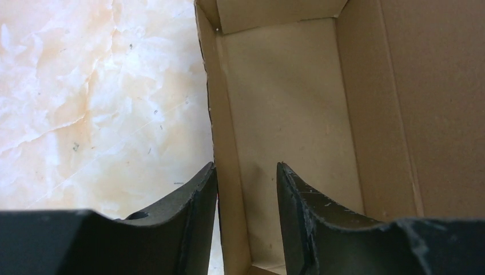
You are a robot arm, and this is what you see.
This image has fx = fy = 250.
Is the box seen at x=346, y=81 positioned less than 4 centimeters from the arm's fingertips?
No.
